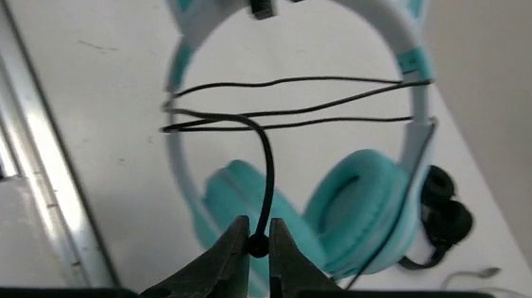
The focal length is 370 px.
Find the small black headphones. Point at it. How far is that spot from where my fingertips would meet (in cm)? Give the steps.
Where the fingertips would meet: at (259, 225), depth ≈ 14.9 cm
Small black headphones: at (447, 220), depth ≈ 57.1 cm
Forward = object depth − fingertip depth = 57.1 − 14.9 = 42.2 cm
Right of the fingertips ≈ 27.4 cm
Down from the fingertips ≈ 4.7 cm
Total distance = √(forward² + right² + down²) = √(42.2² + 27.4² + 4.7²) = 50.5 cm
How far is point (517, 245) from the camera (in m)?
0.729
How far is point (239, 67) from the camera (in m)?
0.516
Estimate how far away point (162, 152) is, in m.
0.420
